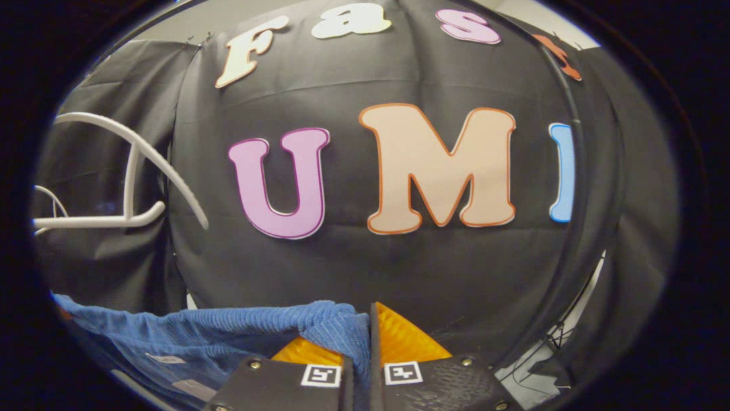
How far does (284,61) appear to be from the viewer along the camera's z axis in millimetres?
429

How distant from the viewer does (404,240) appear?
466 millimetres

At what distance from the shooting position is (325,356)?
7.4 cm

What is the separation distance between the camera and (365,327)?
0.099 metres

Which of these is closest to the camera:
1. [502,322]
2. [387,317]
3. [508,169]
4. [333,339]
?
[333,339]

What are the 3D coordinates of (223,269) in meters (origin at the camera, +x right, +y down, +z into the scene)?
(-0.423, 0.210, 0.513)

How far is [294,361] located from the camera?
0.068 metres

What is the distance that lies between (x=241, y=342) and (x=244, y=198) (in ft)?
1.546

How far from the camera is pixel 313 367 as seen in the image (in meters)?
0.059

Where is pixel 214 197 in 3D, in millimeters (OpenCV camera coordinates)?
(-435, -32, 510)

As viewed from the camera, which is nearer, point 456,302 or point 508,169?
point 508,169

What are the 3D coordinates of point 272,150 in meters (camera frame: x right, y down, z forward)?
(-0.221, -0.152, 0.465)

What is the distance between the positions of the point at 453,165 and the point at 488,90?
0.801 feet

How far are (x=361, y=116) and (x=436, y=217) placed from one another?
294 mm

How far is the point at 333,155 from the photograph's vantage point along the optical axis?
0.447 meters

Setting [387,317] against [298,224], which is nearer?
[387,317]

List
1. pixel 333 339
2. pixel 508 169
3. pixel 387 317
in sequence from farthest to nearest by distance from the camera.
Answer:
1. pixel 508 169
2. pixel 387 317
3. pixel 333 339

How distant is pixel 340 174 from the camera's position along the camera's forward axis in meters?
0.453

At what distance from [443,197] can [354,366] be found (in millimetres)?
417

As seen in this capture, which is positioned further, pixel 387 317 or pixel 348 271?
pixel 348 271

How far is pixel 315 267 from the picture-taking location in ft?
1.604

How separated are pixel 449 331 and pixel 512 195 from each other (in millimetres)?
448

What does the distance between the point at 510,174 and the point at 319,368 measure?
1.701ft
